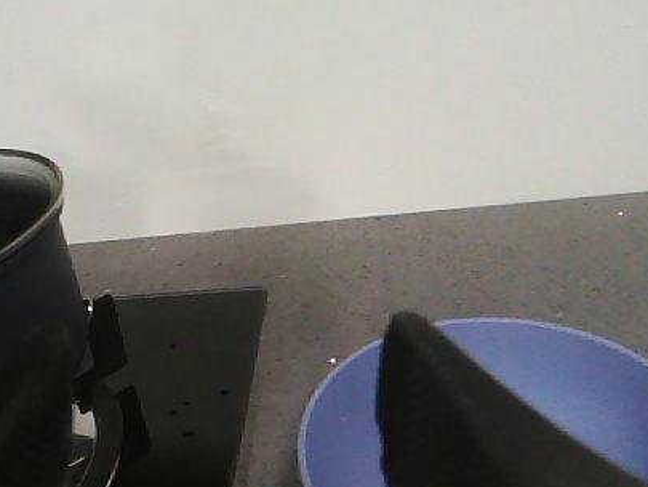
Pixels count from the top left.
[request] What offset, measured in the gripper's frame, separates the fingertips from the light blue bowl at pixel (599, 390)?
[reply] I'd say 15.8 centimetres right, 13.7 centimetres down and 17.8 centimetres forward.
